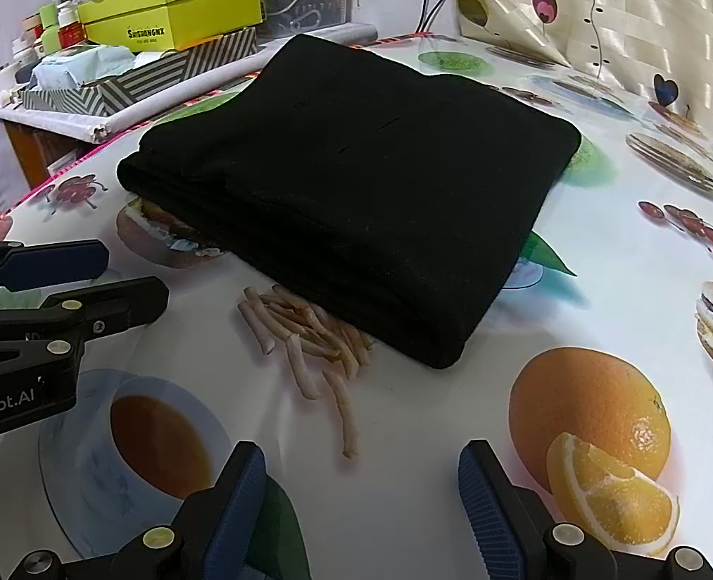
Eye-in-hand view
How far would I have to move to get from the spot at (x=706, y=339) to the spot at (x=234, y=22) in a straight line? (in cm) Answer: approx. 57.0 centimetres
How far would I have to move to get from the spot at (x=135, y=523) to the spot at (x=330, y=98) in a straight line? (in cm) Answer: approx. 23.2 centimetres
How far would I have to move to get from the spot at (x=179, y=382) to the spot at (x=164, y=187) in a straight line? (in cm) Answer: approx. 11.6 centimetres
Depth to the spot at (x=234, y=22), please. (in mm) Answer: approx. 461 millimetres
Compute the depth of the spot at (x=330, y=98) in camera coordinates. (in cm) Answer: approx. 23.9 centimetres
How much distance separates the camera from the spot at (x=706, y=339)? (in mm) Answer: approx. 152 millimetres
